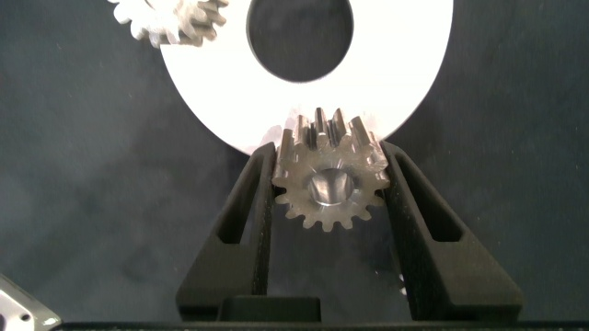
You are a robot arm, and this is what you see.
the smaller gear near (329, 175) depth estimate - 0.108 m
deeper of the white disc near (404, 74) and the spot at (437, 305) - the white disc near (404, 74)
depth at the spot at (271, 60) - 0.149 m
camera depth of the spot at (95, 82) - 0.163 m
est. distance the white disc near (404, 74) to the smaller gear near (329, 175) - 0.068 m
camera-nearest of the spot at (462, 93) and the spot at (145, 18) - the spot at (145, 18)
